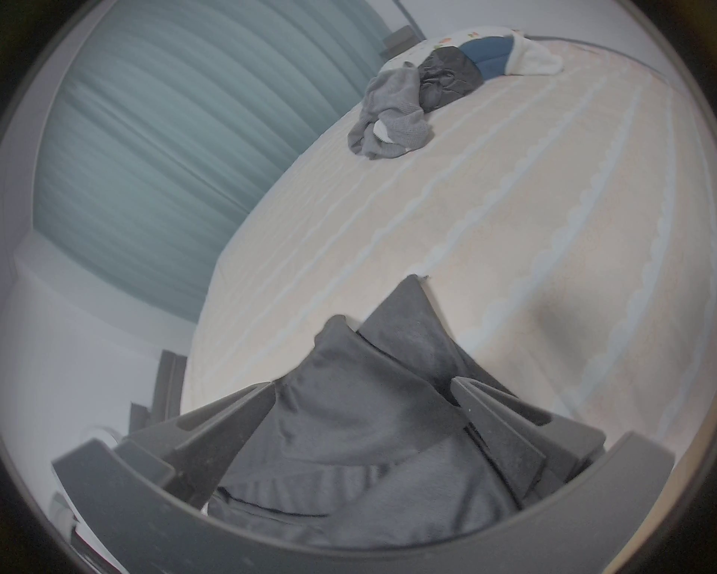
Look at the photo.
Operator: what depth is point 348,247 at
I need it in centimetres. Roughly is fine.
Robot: 26
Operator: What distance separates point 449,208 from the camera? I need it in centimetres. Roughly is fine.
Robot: 18
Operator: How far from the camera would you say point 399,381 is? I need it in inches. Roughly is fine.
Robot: 5
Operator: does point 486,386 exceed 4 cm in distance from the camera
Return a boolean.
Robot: True
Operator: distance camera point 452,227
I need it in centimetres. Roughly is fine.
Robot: 17
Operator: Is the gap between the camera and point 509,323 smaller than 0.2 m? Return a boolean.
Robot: True
